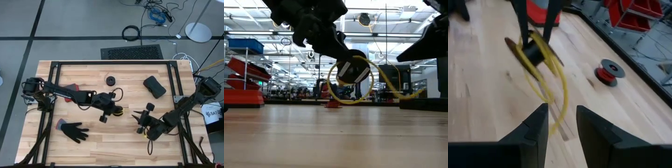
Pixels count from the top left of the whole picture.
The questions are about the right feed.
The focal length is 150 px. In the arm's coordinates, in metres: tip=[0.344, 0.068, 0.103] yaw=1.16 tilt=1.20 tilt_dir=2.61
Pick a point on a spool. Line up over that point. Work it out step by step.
Spool: pixel (533, 51)
Where the gripper would land: (530, 166)
Error right in the picture: about -0.027 m
Error up in the picture: about 0.073 m
Picture right, in the arm's axes = (cos(yaw), sin(yaw)) = (cos(1.16), sin(1.16)) = (0.399, 0.917)
Picture up, in the arm's axes = (-sin(yaw), cos(yaw)) = (-0.917, 0.399)
Move = error right * picture right + error up * picture up = -0.027 * (0.399, 0.917) + 0.073 * (-0.917, 0.399) = (-0.078, 0.004) m
Target = tip + move = (0.344, 0.068) + (-0.078, 0.004) = (0.266, 0.072) m
Length of the move = sqrt((-0.078)^2 + 0.004^2) = 0.078 m
Lined up before moving (within 0.02 m)? 0.078 >= 0.02, so no
